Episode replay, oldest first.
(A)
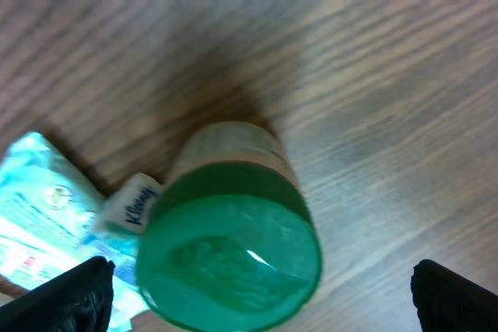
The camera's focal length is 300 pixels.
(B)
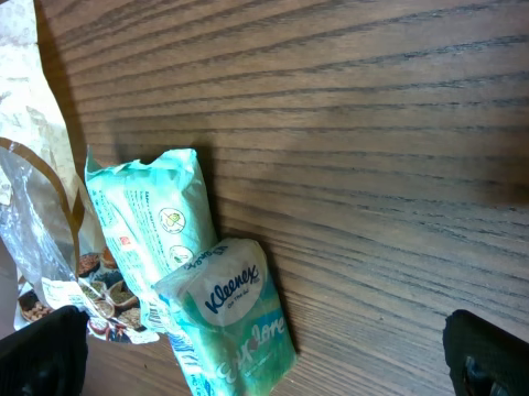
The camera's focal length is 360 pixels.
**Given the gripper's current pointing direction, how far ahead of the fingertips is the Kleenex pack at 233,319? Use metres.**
0.046 m

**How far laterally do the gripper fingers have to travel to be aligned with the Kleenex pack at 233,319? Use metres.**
0.018 m left

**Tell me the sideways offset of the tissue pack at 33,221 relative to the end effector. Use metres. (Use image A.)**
0.119 m left

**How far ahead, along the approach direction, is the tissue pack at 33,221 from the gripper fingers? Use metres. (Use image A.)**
0.051 m

